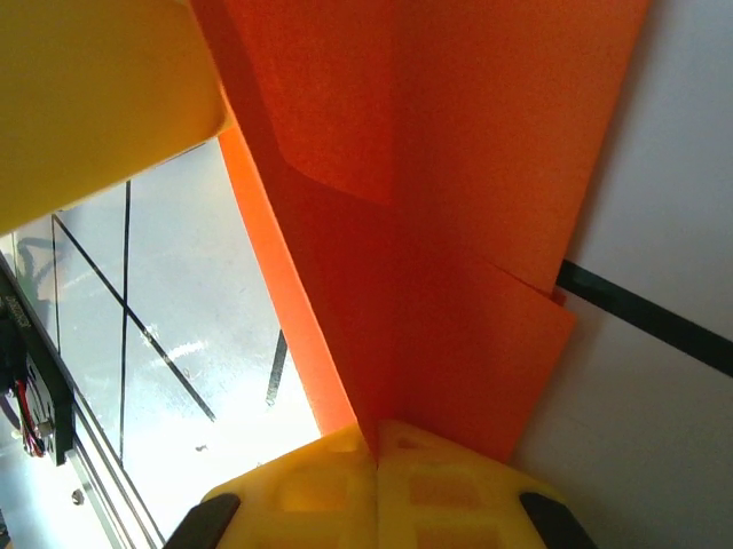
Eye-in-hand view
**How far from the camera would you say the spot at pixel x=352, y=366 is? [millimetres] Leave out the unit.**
87

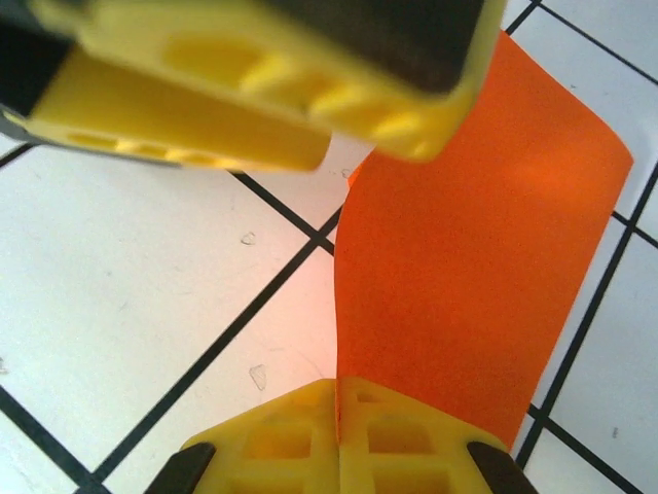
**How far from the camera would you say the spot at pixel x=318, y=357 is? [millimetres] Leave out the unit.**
134

